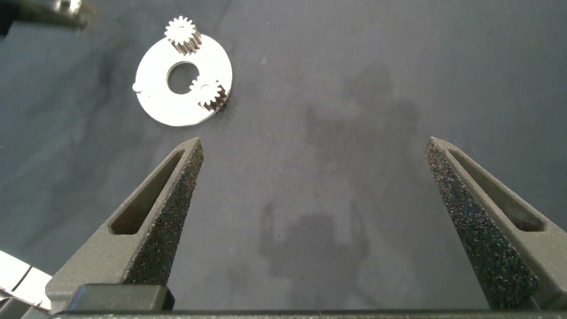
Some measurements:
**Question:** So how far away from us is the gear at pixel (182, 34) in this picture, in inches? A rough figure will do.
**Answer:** Somewhere near 15 inches.

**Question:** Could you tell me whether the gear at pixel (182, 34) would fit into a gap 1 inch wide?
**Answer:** no

